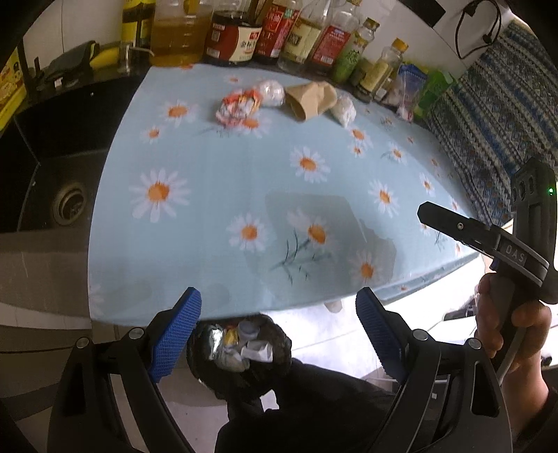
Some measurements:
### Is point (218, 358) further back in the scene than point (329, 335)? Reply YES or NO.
NO

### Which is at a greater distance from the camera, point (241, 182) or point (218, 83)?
Point (218, 83)

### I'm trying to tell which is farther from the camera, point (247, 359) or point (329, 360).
Point (329, 360)

